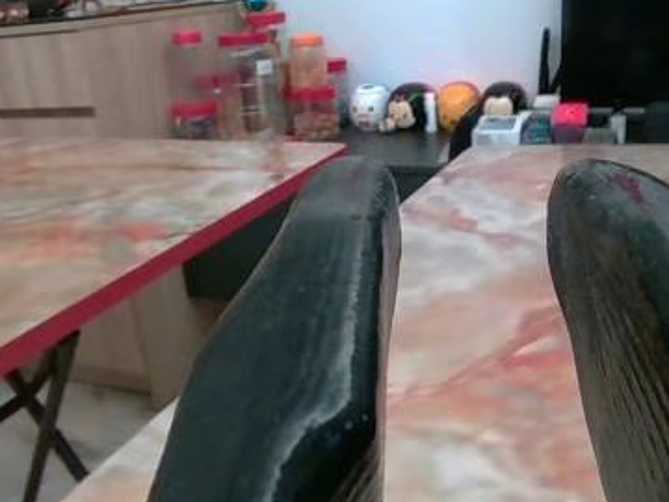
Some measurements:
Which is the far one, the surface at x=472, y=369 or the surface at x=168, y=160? the surface at x=168, y=160
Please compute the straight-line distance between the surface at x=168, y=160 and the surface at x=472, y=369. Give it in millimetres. 666mm
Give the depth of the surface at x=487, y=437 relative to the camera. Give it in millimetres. 347mm
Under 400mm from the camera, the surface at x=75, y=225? no
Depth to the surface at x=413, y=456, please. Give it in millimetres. 340mm
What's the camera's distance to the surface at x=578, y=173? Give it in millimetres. 91mm
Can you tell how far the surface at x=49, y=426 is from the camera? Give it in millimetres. 980mm
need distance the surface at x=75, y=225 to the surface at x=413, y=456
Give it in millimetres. 507mm
